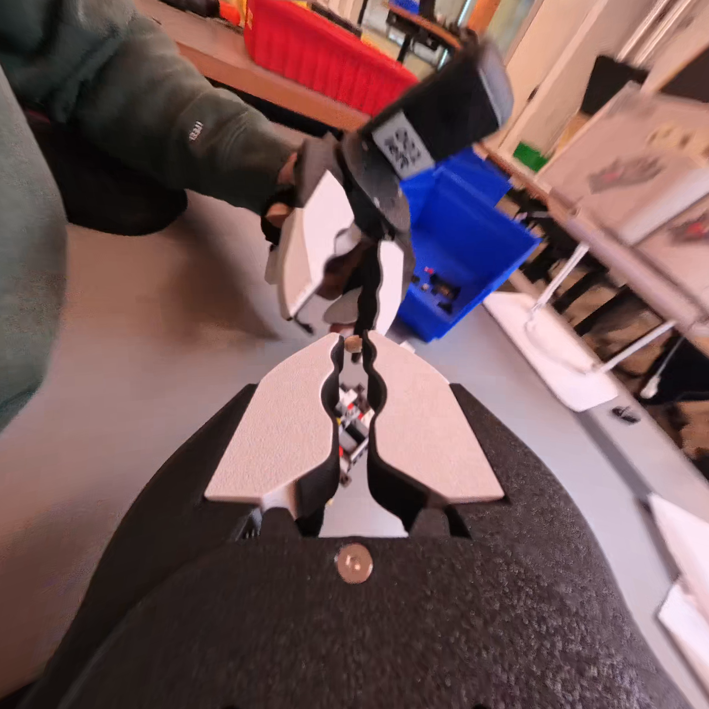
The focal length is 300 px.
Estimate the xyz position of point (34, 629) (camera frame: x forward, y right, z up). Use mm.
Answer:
(127, -137, -117)

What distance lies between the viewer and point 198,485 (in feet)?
0.21

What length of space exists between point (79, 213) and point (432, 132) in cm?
30.1

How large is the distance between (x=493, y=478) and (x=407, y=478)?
0.064 feet

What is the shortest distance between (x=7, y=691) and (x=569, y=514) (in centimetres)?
21.2

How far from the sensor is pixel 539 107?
4.00m

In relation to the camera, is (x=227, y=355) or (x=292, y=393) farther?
(x=227, y=355)

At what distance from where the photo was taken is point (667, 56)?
11.017ft

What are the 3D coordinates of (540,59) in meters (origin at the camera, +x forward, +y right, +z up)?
(4.027, 2.512, 3.997)

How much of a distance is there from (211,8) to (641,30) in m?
5.33

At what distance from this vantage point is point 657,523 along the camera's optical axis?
326 millimetres

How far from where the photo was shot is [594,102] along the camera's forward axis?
1.54 m

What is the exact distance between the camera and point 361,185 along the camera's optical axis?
185mm

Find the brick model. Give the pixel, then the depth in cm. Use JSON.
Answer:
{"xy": [353, 416], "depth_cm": 24.5}

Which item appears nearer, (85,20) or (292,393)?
(292,393)

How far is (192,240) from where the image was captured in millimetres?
315

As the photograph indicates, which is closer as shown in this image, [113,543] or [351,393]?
[113,543]

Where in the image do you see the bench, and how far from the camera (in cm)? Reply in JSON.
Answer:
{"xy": [115, 383], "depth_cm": 20.0}

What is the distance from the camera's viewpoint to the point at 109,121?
0.26 m

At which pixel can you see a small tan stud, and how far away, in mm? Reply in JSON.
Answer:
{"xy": [353, 342], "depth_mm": 148}
